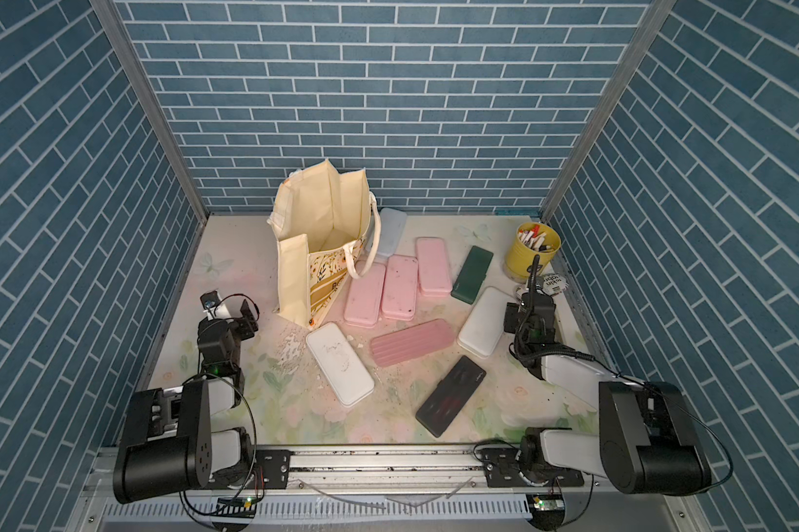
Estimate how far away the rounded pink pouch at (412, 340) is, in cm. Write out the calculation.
Edges: (372, 355), (452, 326)
Physical span ≈ 22.9 cm
Span in pixels = √((452 − 372)² + (355 − 326)²) = 85 px
Focal length ≈ 360 px
Distance = focal length × physical span / span in pixels = 360 × 22.9 / 85 = 97.0 cm
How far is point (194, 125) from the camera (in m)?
1.01
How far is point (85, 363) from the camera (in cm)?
73.2
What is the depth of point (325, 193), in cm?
101.6
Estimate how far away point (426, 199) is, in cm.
122.8
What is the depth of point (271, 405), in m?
0.84
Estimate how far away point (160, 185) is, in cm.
102.0
